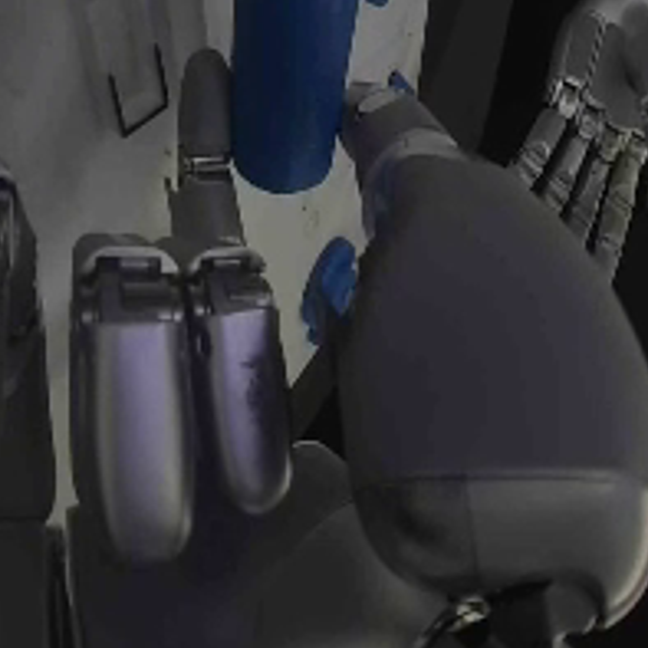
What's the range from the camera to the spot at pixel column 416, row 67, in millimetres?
about 311 mm
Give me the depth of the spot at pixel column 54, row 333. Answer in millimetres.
about 141 mm
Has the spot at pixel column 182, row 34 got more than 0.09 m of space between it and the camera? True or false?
true
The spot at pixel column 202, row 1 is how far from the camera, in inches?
about 5 in
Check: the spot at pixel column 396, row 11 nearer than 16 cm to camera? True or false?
false
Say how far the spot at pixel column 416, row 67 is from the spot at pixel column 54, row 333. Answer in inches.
about 11 in
